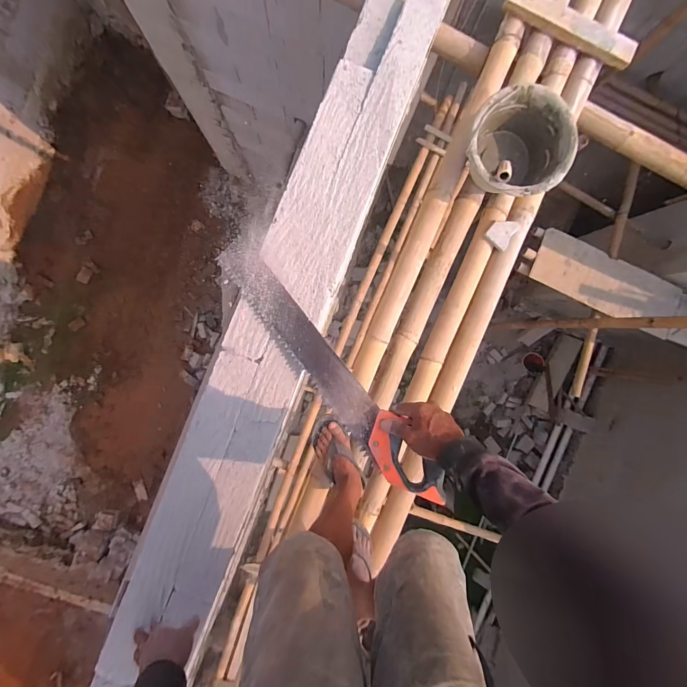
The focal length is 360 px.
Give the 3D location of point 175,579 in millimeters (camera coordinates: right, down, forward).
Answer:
(-300, 421, 645)

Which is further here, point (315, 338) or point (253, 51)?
point (253, 51)

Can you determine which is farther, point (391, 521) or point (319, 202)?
point (391, 521)

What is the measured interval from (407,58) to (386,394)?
0.79m

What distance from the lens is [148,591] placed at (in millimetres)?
637

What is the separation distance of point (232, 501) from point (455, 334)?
0.74m

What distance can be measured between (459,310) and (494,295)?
0.354 ft

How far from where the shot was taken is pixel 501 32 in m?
1.00

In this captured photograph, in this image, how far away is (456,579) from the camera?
2.031ft

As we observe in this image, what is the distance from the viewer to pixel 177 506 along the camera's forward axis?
639 millimetres

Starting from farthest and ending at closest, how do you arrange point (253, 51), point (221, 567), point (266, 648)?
point (253, 51), point (221, 567), point (266, 648)

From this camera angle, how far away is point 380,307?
44.11 inches

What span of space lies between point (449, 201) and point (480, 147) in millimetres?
156

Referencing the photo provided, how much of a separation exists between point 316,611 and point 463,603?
9.67 inches

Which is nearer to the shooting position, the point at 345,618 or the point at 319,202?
the point at 345,618

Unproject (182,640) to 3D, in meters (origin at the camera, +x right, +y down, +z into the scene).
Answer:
(-0.248, 0.456, 0.554)

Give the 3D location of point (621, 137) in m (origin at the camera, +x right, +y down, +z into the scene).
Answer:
(0.856, -0.633, 1.109)

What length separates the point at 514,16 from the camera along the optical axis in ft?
3.23

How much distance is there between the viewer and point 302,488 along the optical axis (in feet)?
3.40

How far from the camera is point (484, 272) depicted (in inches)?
41.47

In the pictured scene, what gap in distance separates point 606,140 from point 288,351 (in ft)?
4.05

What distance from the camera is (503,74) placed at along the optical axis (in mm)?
1002

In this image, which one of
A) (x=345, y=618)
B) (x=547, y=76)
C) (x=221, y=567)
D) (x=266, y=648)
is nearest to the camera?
(x=266, y=648)
